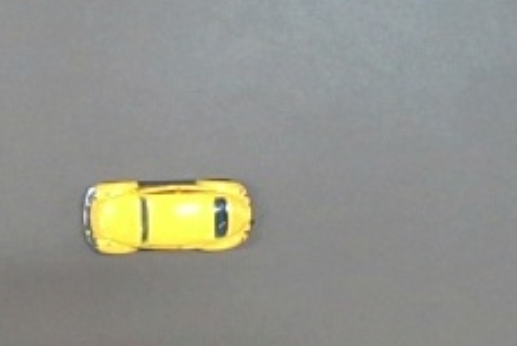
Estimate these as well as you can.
Input: How wide does the yellow beetle car at [186, 213] measure in centimetres? Tell me briefly.
Output: Approximately 4.4 cm.
Input: What is the longest measurement of the yellow beetle car at [186, 213] in centimetres? Tell me briefly.
Output: Approximately 10.8 cm.
